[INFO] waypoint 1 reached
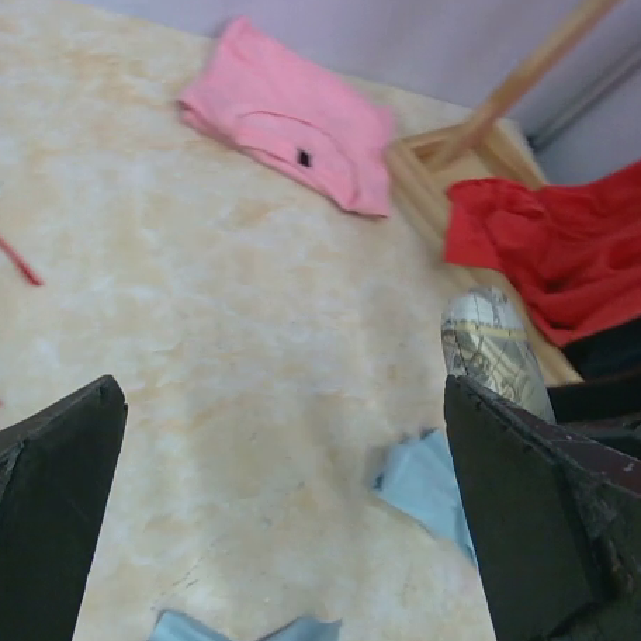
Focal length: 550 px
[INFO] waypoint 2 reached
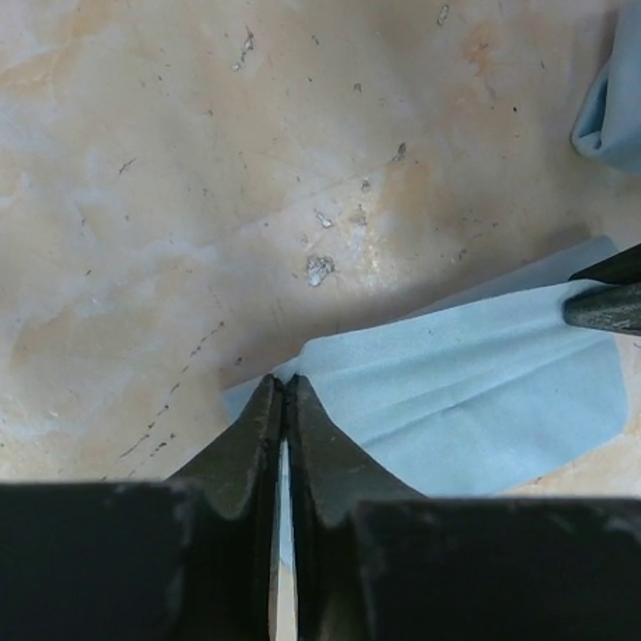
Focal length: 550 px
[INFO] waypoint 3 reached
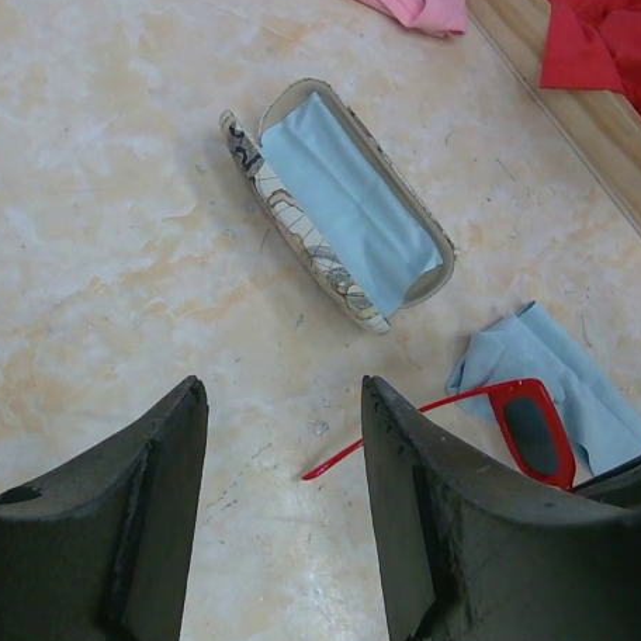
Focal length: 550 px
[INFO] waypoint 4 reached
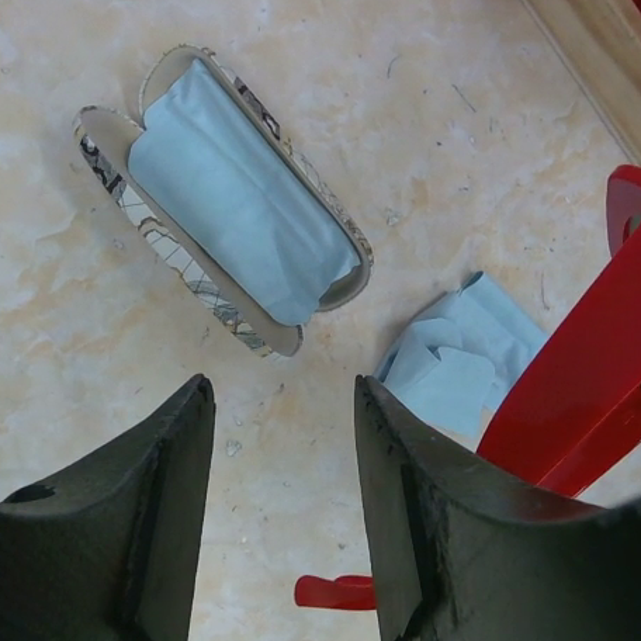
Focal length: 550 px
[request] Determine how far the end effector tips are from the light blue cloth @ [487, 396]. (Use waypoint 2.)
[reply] Estimated at 75 mm.
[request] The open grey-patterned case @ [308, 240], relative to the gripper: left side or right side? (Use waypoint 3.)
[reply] Right, judging by the image.
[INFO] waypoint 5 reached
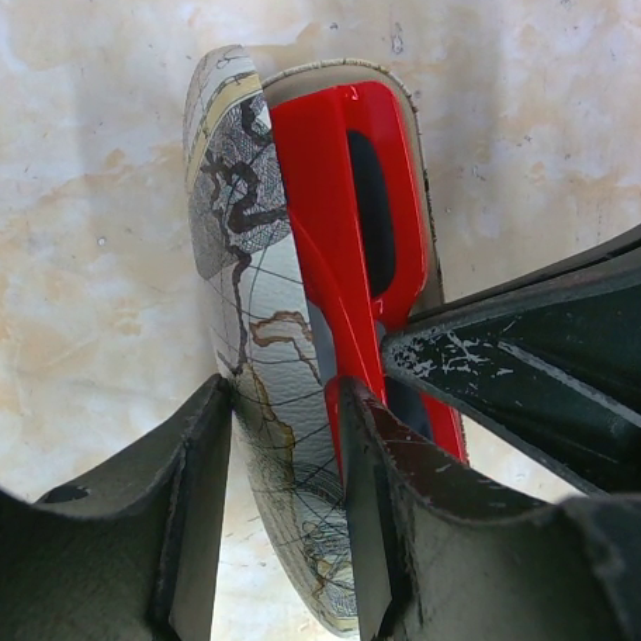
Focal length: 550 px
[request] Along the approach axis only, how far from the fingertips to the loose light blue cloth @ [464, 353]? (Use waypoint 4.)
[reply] About 120 mm.
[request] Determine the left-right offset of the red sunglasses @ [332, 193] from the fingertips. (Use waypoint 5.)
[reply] Looks like 11 mm right.
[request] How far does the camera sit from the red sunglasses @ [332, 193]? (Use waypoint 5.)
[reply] The depth is 140 mm.
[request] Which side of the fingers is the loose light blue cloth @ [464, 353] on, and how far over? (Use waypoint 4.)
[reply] Looks like 110 mm right.
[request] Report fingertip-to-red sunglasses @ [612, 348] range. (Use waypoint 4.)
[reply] Roughly 78 mm.
